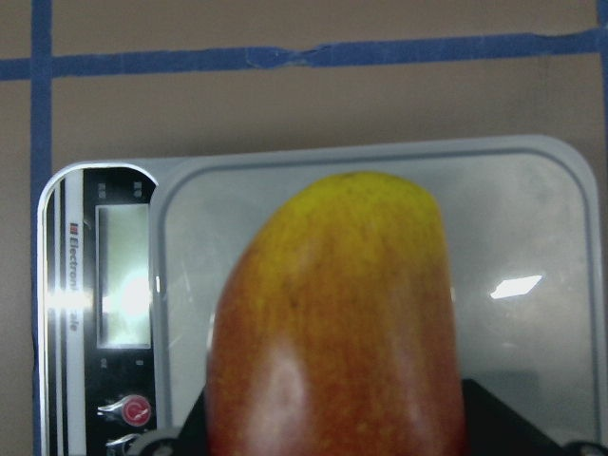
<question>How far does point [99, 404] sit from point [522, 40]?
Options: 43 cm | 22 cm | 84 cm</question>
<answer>22 cm</answer>
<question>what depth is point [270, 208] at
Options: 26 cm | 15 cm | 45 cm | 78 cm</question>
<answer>15 cm</answer>
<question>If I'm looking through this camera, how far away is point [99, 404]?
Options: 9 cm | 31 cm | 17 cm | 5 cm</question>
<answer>17 cm</answer>
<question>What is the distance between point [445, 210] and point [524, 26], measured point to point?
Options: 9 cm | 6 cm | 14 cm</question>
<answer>9 cm</answer>
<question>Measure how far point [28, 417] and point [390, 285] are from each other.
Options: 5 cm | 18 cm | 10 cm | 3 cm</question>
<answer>18 cm</answer>
